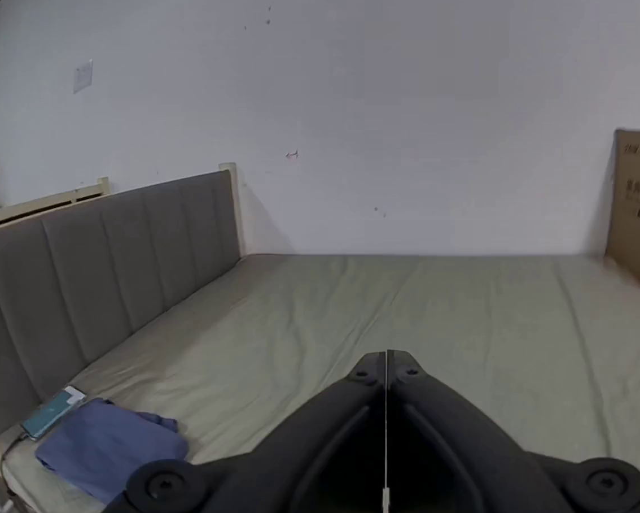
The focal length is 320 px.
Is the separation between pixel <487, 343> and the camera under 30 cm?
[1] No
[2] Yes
[1] No
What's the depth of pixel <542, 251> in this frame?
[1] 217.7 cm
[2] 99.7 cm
[2] 99.7 cm
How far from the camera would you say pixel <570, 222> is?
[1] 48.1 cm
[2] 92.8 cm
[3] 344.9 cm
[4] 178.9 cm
[2] 92.8 cm
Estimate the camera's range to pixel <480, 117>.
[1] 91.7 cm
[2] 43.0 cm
[1] 91.7 cm
